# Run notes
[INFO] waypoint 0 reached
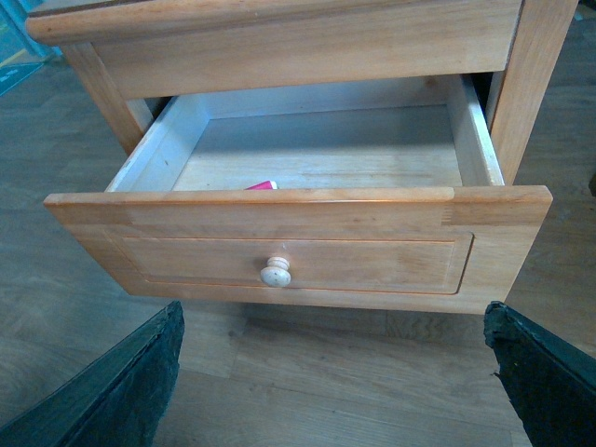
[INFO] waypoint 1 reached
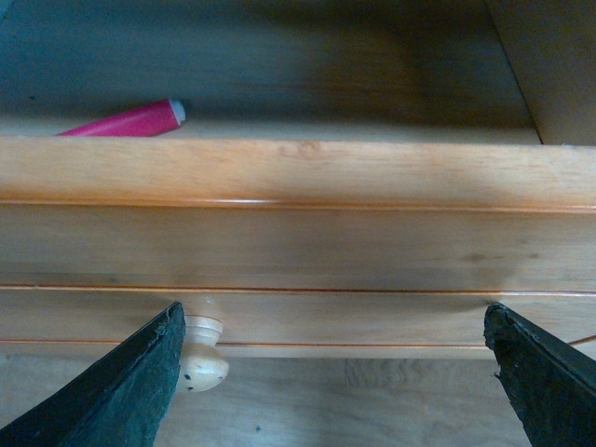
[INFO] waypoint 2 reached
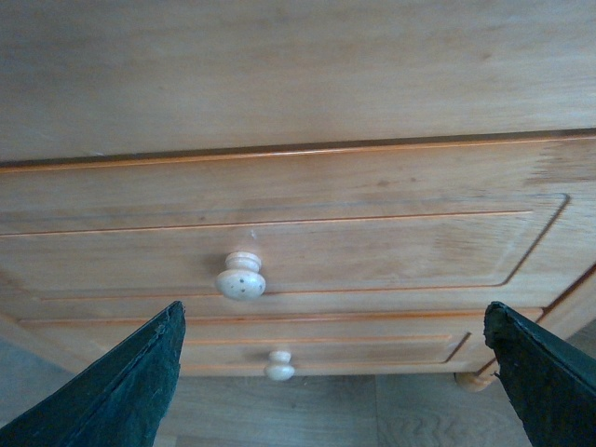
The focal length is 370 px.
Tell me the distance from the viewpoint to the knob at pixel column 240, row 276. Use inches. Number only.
6.8
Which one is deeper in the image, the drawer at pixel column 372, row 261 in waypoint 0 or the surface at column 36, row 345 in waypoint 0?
surface at column 36, row 345 in waypoint 0
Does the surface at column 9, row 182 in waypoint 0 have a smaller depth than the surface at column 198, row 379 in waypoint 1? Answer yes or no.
No.
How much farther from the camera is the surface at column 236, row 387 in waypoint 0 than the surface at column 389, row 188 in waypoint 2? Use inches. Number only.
17.5
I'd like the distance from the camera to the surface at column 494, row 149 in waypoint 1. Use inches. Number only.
2.4
